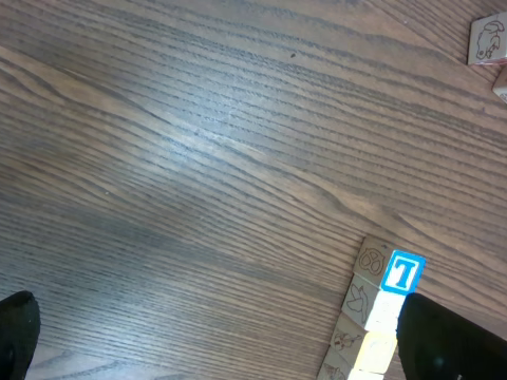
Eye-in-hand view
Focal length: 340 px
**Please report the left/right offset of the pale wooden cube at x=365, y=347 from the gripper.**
108 millimeters right.

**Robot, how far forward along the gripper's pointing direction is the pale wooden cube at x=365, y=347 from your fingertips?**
96 millimeters.

